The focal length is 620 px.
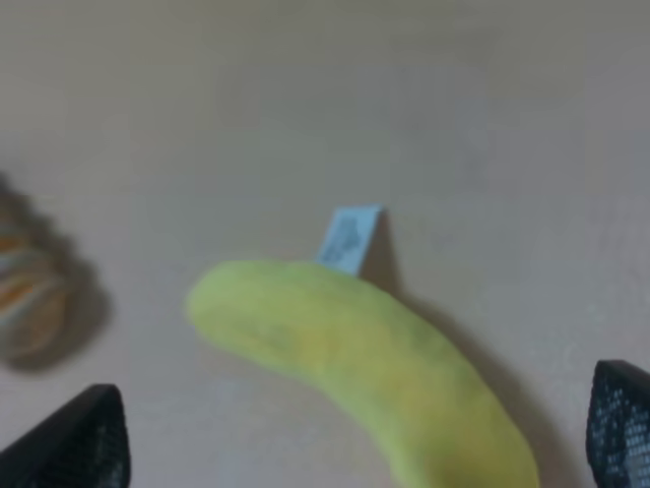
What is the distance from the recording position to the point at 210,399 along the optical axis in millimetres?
286

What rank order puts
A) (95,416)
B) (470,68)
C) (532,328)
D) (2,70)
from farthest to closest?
1. (2,70)
2. (470,68)
3. (532,328)
4. (95,416)

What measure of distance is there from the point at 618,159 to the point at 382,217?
4.29 inches

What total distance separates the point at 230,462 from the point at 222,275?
0.273 feet

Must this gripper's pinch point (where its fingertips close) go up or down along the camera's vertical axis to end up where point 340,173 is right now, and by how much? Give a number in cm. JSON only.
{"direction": "up", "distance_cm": 6.5}

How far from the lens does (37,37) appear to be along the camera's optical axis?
0.353m

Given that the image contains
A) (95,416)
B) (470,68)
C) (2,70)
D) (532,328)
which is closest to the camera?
(95,416)

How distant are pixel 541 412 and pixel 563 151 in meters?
0.118

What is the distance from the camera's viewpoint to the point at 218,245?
0.998 ft

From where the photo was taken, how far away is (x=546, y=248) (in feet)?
0.913

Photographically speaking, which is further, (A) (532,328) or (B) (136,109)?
(B) (136,109)

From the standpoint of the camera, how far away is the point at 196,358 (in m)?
0.292

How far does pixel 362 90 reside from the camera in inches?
12.28

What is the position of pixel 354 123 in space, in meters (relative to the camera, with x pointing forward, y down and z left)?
(0.308, -0.060, -0.014)

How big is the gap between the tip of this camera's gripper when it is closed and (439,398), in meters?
0.117

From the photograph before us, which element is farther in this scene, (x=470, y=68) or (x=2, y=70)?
(x=2, y=70)

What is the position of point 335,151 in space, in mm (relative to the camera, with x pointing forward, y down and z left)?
(306, -46, -4)

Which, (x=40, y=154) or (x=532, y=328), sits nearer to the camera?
(x=532, y=328)

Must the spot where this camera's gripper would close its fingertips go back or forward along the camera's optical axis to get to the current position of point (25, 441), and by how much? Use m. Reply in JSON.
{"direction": "back", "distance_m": 0.024}

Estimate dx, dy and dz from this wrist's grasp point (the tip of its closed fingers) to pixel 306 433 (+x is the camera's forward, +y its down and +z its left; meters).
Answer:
(0.155, 0.054, 0.012)

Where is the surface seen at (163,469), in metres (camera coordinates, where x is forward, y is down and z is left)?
(0.281, 0.101, 0.074)

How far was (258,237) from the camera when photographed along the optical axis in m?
0.302

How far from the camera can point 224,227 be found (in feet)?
1.005

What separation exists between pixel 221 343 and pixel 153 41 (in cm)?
17.1

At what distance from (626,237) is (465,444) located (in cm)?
12.3

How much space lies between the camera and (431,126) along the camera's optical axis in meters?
0.302

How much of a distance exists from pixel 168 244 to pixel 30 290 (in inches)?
2.57
